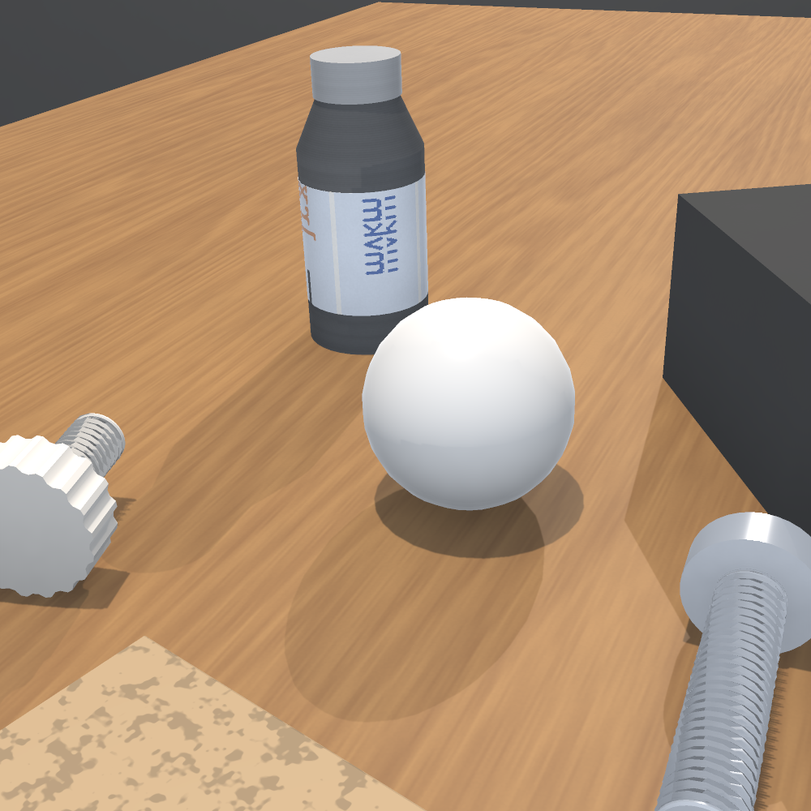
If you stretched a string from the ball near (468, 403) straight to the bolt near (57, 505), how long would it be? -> 10.0 centimeters.
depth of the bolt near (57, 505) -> 25.9 centimeters.
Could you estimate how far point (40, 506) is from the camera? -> 26.0 centimeters.
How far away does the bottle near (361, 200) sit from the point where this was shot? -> 36.4 centimeters.
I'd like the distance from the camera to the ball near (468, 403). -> 26.7 centimeters.
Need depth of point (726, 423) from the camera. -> 31.8 centimeters.
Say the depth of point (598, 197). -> 54.1 centimeters.
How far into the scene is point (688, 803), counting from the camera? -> 18.2 centimeters.
